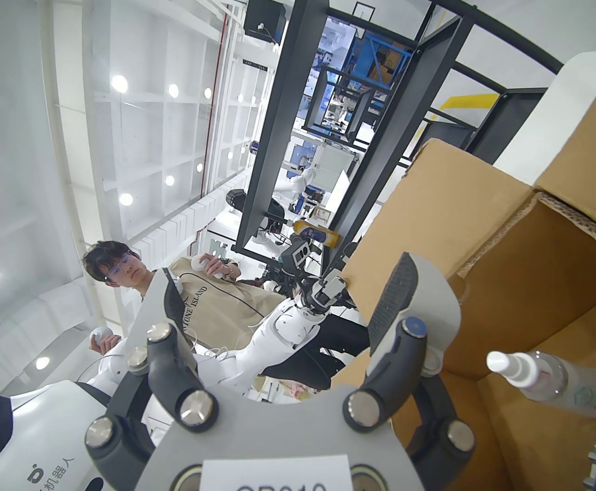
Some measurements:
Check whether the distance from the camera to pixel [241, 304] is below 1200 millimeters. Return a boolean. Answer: true
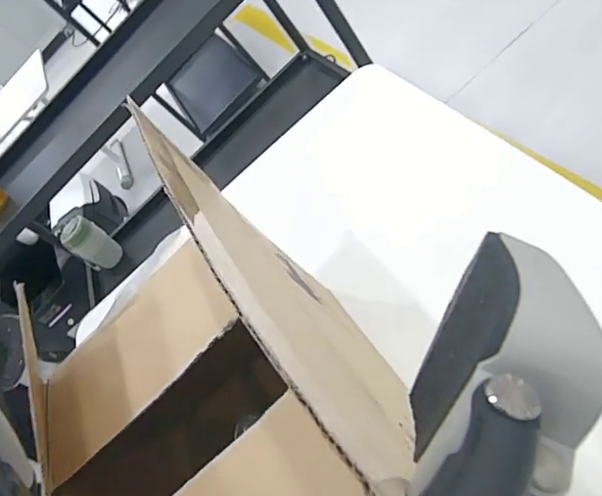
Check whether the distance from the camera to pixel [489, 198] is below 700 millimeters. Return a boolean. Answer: true
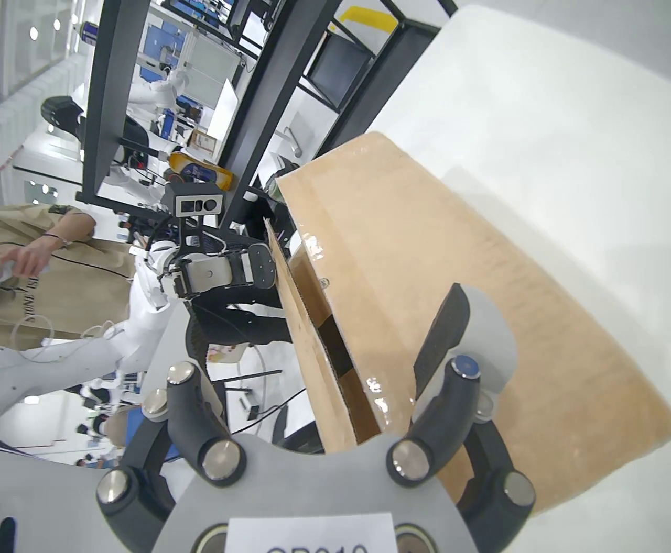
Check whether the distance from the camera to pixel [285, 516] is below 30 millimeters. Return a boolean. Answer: false
